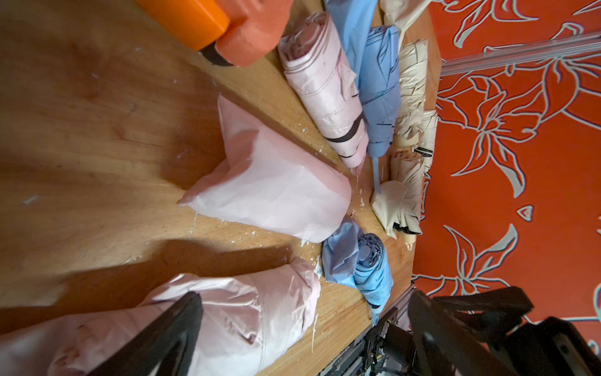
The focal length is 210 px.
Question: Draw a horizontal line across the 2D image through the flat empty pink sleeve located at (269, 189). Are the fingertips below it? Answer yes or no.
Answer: Yes

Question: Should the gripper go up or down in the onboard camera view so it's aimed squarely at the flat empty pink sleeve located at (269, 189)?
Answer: Up

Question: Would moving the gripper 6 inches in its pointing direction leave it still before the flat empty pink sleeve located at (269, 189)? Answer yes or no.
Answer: No

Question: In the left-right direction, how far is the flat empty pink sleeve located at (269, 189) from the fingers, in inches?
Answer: Left: 0.9 inches

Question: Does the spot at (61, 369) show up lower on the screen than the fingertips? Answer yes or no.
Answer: Yes

